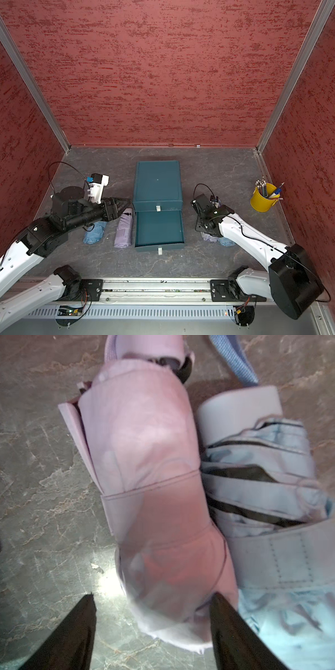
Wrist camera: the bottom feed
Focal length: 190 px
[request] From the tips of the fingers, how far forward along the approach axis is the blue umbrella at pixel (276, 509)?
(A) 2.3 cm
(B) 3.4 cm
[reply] A
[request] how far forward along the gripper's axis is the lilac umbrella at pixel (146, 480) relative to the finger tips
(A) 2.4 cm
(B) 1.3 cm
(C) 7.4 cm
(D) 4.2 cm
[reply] A
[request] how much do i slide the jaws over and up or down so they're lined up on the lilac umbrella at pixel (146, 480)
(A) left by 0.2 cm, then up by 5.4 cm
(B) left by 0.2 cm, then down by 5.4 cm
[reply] A
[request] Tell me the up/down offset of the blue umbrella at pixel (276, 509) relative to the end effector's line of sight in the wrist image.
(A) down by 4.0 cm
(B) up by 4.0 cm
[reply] B
